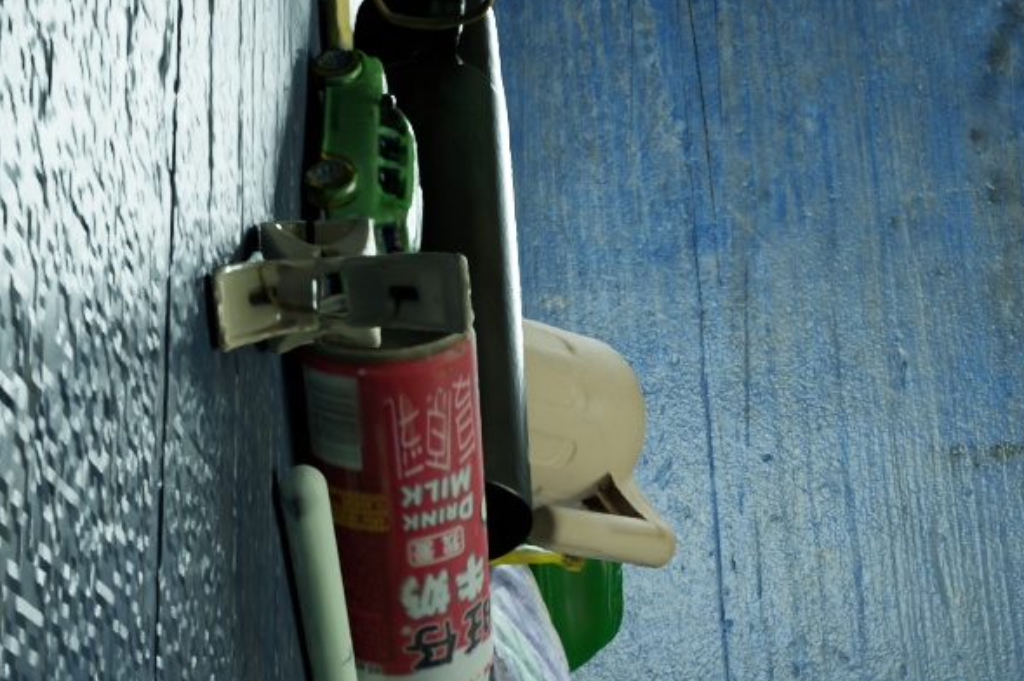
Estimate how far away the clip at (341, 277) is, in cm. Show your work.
Edges: (210, 287), (469, 277)
Actual size ≈ 6.4 cm
Size in the image = √((469 - 210)² + (287 - 277)²) = 259 px
Focal length ≈ 1600 px
Distance = focal length · actual size / size in the image = 1600 · 6.4 / 259 = 39.5 cm
